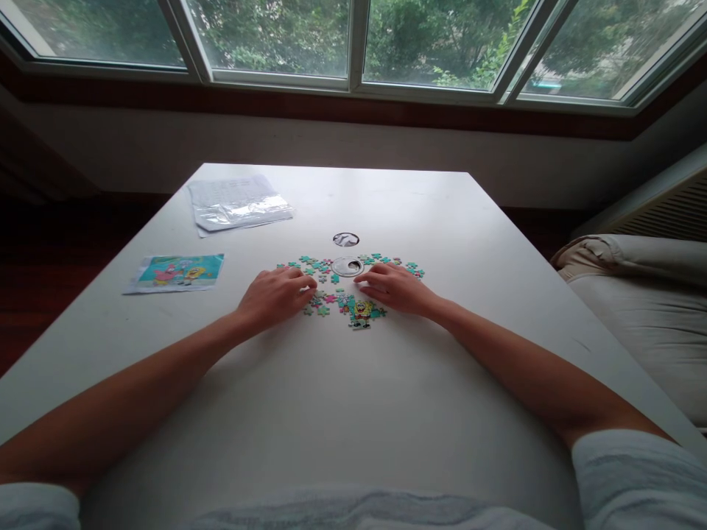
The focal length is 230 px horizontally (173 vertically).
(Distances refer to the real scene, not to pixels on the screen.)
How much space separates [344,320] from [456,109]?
153.3cm

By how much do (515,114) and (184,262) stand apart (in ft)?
5.84

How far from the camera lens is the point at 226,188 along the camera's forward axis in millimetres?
659

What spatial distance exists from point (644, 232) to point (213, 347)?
8.414 feet

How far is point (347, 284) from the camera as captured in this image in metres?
0.44

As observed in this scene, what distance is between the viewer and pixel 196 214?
0.56 m

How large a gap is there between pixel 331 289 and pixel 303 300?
2.96 inches

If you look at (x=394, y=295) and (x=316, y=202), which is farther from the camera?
(x=316, y=202)

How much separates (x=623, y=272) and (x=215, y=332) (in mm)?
1578

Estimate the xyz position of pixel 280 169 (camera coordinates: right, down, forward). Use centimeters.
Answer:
(-24.3, -42.0, 76.4)

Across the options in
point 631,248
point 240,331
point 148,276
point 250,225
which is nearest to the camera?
point 240,331

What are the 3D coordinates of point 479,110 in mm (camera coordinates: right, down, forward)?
(660, -1071, 1197)

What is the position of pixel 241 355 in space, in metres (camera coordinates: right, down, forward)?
(-0.166, 0.178, 0.341)

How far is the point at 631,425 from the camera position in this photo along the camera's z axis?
0.24m

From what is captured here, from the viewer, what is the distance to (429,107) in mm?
1180

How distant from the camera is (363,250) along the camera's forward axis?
0.51m

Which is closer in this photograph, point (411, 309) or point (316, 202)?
point (411, 309)

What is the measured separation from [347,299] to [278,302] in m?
0.13

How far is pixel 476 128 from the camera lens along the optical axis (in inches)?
53.64

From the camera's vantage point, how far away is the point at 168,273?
0.44 m

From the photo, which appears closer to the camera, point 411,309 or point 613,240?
point 411,309

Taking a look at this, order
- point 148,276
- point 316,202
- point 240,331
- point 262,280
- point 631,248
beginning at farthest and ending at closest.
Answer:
point 631,248, point 316,202, point 148,276, point 262,280, point 240,331

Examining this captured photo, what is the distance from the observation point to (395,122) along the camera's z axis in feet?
4.21
